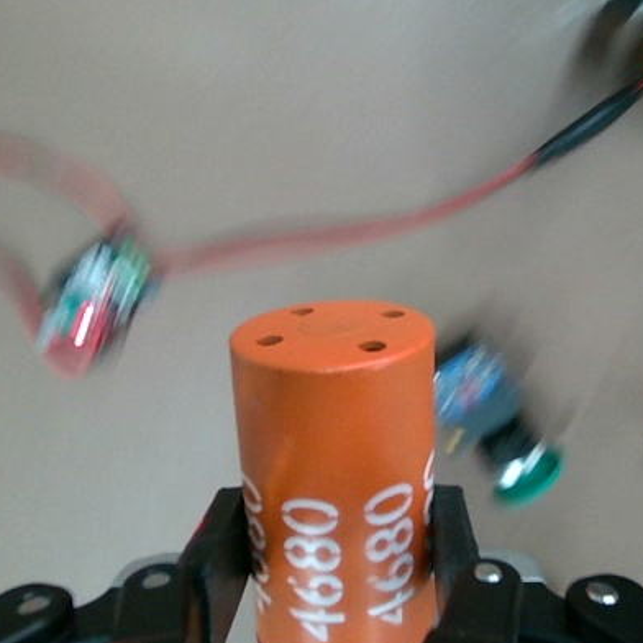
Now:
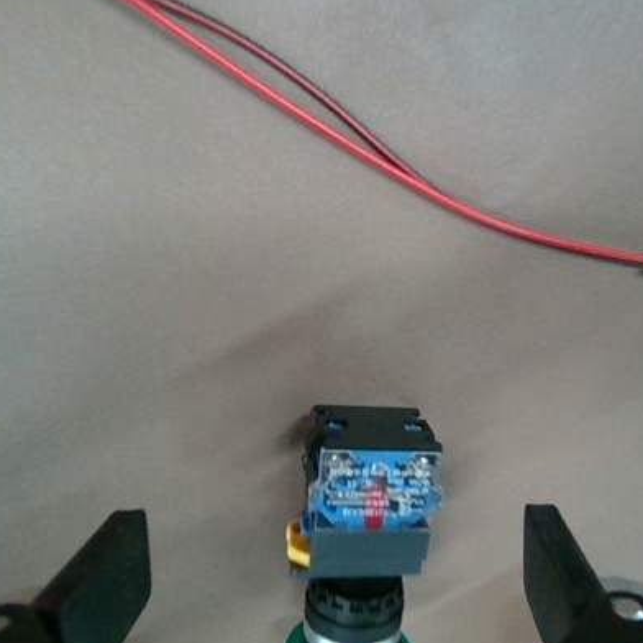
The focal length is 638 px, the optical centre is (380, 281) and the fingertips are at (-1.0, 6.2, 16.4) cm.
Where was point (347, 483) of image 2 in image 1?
[449, 386]
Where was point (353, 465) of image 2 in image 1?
[446, 377]
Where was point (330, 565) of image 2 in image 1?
[478, 431]
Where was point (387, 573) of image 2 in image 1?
[502, 418]
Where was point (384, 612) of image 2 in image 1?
[521, 436]
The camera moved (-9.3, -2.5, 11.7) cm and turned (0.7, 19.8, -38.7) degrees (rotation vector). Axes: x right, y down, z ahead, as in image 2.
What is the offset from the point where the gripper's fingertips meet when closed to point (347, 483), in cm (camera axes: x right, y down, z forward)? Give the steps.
Same point in image 1: (449, 386)
Lens distortion: small
Corrected for the turn = (449, 386) rotated by (-0.7, -19.8, 38.7) degrees = (154, 344)
Shift in x = 154 - 347 = -193 px
Pixels from centre = 154 - 380 = -226 px
Depth = (focal length * move right - pixels from centre * move ahead) / shift = (638 * (-9.3) - (-226) * 11.7) / (-193) = (-5933.4 - (-2644.2)) / (-193) = -3289.2 / (-193) = 17.0 cm
Right of the camera = (x - centre x) * depth / focal length = (347 - 380) * 17.0 / 638 = -0.9 cm
Down from the camera = (y - centre y) * depth / focal length = (483 - 281) * 17.0 / 638 = 5.4 cm
Offset = (right, down, depth) - fingertips = (-0.9, 5.4, 17.0) - (-1.0, 6.2, 16.4) = (0.1, -0.8, 0.6) cm
Between the fingers? maybe
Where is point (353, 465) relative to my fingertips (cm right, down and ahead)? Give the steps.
Same point in image 1: (446, 377)
Lens distortion: small
Corrected for the turn = (446, 377) rotated by (-0.7, -19.8, 38.7) degrees = (157, 335)
Shift in x = 157 - 353 = -196 px
Pixels from centre = 157 - 380 = -223 px
Depth = (focal length * move right - pixels from centre * move ahead) / shift = (638 * (-9.3) - (-223) * 11.7) / (-196) = (-5933.4 - (-2609.1)) / (-196) = -3324.3 / (-196) = 17.0 cm
Right of the camera = (x - centre x) * depth / focal length = (353 - 380) * 17.0 / 638 = -0.7 cm
Down from the camera = (y - centre y) * depth / focal length = (465 - 281) * 17.0 / 638 = 4.9 cm
Offset = (right, down, depth) - fingertips = (-0.7, 4.9, 17.0) - (-1.0, 6.2, 16.4) = (0.3, -1.3, 0.6) cm
Between the fingers? maybe
